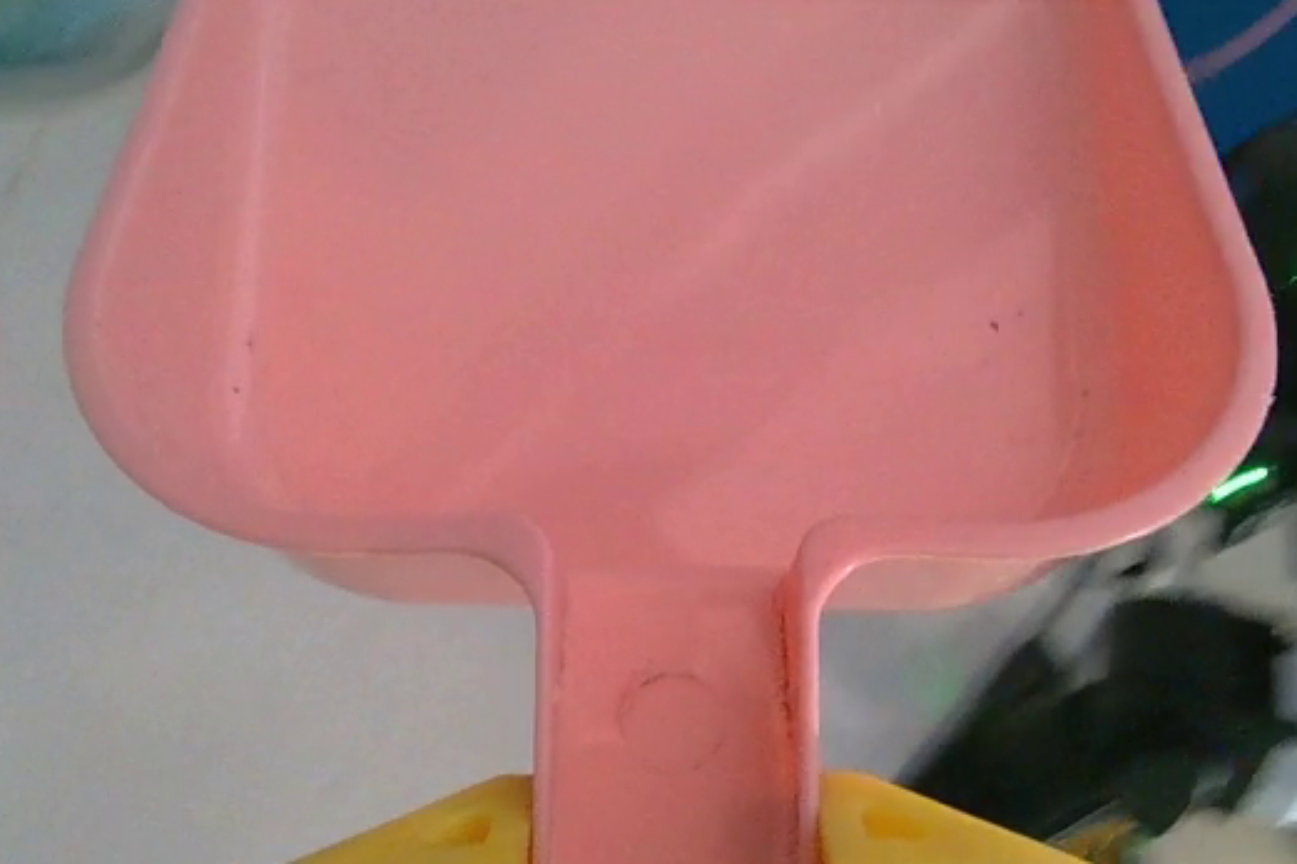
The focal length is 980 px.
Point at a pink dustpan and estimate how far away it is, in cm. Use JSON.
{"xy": [673, 277], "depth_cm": 14.6}
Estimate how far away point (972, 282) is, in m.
0.15
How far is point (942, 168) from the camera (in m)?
0.15
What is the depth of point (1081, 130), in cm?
15.2
